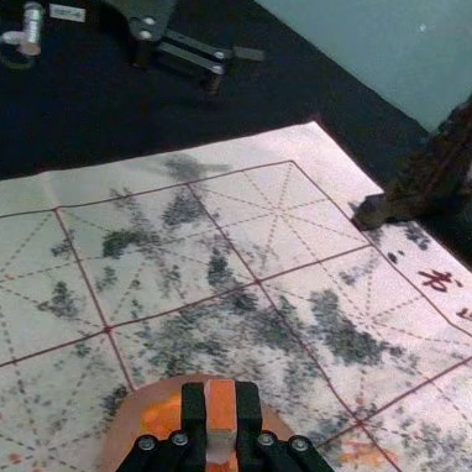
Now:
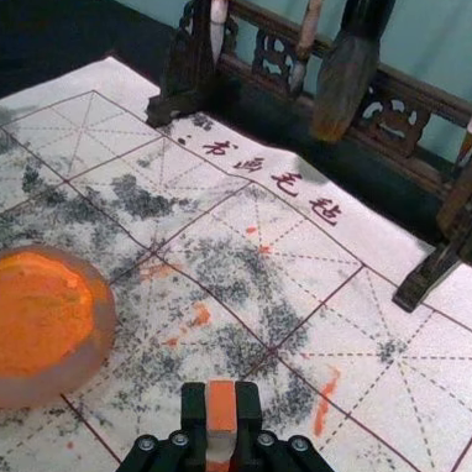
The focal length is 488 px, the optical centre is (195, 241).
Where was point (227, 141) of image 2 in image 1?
[448, 273]
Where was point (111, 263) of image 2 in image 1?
[306, 422]
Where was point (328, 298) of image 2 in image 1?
out of view
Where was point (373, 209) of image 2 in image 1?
out of view
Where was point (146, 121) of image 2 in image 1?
[351, 219]
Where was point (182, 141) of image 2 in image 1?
[393, 258]
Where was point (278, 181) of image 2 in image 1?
out of view
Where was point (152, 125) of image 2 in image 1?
[358, 226]
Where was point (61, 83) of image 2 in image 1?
[256, 142]
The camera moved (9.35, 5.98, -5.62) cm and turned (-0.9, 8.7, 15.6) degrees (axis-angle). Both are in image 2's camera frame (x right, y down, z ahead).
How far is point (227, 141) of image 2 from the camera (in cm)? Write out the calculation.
Match in image 1: (448, 273)
Lens distortion: small
Without the rotation = (448, 273) rotated by (0.9, -8.7, -15.6) degrees = (359, 208)
Shift in x = 359 − 227 = 132 px
Pixels from centre = 359 − 195 = 164 px
Depth = (focal length × move right − pixels from centre × move ahead) / shift = (488 × 9.35 − 164 × (-5.62)) / 132 = (4562.8 − (-921.68)) / 132 = 5484.48 / 132 = 41.5 cm
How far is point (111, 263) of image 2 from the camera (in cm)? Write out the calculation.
Match in image 1: (306, 422)
Lens distortion: small
Without the rotation = (306, 422) rotated by (0.9, -8.7, -15.6) degrees = (272, 383)
Shift in x = 272 − 111 = 161 px
Pixels from centre = 272 − 195 = 77 px
Depth = (focal length × move right − pixels from centre × move ahead) / shift = (488 × 9.35 − 77 × (-5.62)) / 161 = (4562.8 − (-432.74)) / 161 = 4995.54 / 161 = 31.0 cm
